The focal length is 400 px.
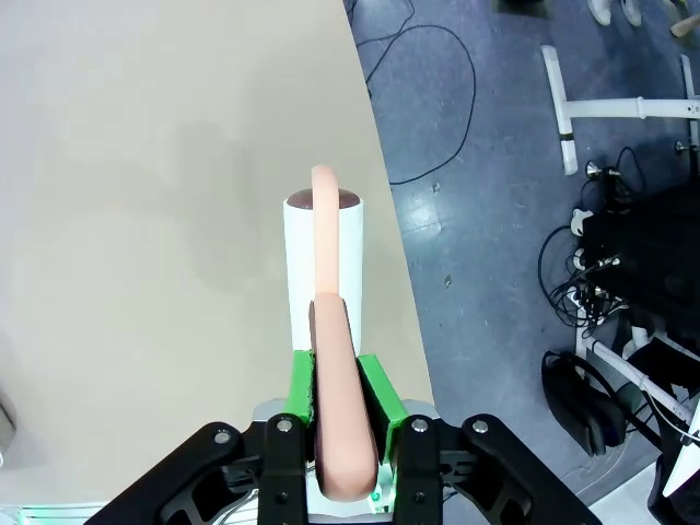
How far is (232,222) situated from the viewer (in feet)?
1.059

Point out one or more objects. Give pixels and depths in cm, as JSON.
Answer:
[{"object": "lint roller", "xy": [324, 264], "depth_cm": 19.2}]

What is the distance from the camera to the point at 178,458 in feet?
0.310

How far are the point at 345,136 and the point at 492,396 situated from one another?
56.22 inches

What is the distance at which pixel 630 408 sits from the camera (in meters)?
1.647

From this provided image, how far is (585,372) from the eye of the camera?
1.485 meters

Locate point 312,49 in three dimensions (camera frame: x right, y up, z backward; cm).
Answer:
(-3.2, 18.3, -29.5)

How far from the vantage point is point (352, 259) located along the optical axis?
0.216 meters

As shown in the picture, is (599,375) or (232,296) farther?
(599,375)

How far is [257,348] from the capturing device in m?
0.358

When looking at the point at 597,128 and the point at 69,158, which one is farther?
the point at 597,128

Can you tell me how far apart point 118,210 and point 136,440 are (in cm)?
25.1

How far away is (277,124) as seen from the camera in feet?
1.008

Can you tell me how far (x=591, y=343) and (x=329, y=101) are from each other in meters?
1.580

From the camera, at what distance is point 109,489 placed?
0.380 m

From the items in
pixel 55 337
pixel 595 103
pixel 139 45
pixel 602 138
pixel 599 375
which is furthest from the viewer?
pixel 599 375

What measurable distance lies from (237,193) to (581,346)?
1.628 metres

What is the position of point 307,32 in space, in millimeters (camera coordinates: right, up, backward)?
(-36, 198, -290)
